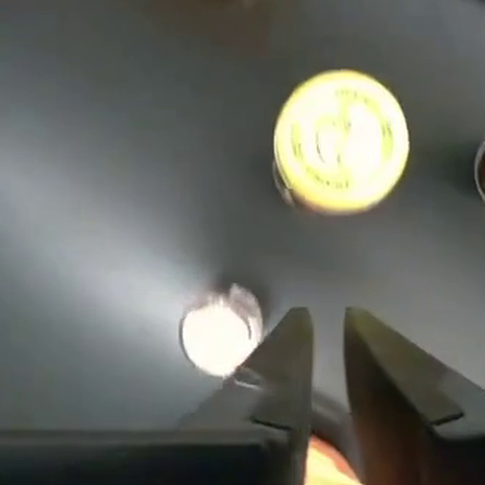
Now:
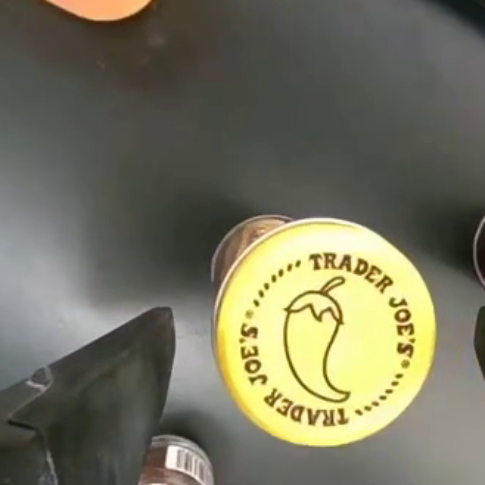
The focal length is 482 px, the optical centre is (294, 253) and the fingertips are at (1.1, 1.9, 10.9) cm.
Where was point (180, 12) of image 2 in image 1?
out of view
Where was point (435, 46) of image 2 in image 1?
[455, 21]
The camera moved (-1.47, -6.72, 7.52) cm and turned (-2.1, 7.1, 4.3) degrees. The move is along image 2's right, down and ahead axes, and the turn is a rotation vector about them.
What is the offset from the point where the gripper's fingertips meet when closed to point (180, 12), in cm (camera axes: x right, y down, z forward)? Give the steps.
Match in image 1: out of view, so can't triangulate
Depth ≈ 19.3 cm
Right of the camera = (x − centre x) × depth ÷ focal length = (180 − 294) × 19.3 ÷ 482 = -4.6 cm
Down from the camera = (y − centre y) × depth ÷ focal length = (12 − 253) × 19.3 ÷ 482 = -9.7 cm
From the fingertips = (right, down, depth) − fingertips = (-4.6, -9.7, 19.3) − (1.1, 1.9, 10.9) = (-5.7, -11.6, 8.4) cm
Between the fingers? no
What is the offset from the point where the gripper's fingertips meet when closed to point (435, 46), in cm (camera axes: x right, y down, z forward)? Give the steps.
Match in image 1: (455, 21)
Lens distortion: small
With the camera's turn undone = (455, 21) rotated by (2.1, -7.1, -4.3) degrees = (375, -3)
Disparity in x = 375 − 435 = -60 px
Pixels from centre = 375 − 294 = 81 px
Depth = (focal length × move right − pixels from centre × move ahead) ÷ disparity = (482 × (-1.47) − 81 × 7.52) ÷ (-60) = (-708.54 − 609.12) ÷ (-60) = -1317.66 ÷ (-60) = 22.0 cm
Right of the camera = (x − centre x) × depth ÷ focal length = (435 − 294) × 22.0 ÷ 482 = 6.4 cm
Down from the camera = (y − centre y) × depth ÷ focal length = (46 − 253) × 22.0 ÷ 482 = -9.4 cm
From the fingertips = (right, down, depth) − fingertips = (6.4, -9.4, 22.0) − (1.1, 1.9, 10.9) = (5.3, -11.3, 11.1) cm
Between the fingers? no
